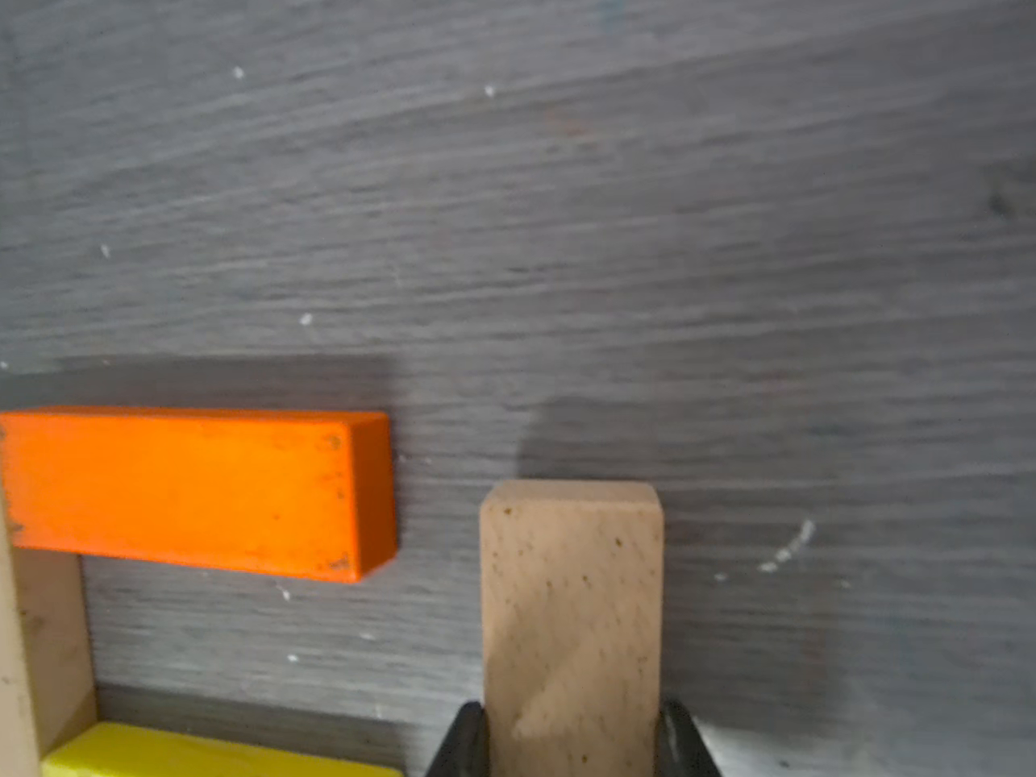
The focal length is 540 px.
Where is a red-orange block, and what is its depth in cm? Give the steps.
Location: (195, 487)
Opposite edges: (193, 565), (196, 410)
Size in the image = sqrt((196 - 193)**2 + (565 - 410)**2) = 155 px
Real size ~ 3.0 cm
Distance = focal length * real size / size in the image = 540 * 3.0 / 155 = 10.5 cm
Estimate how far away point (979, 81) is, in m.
0.078
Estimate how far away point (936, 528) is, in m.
0.088
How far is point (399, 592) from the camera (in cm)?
11.5
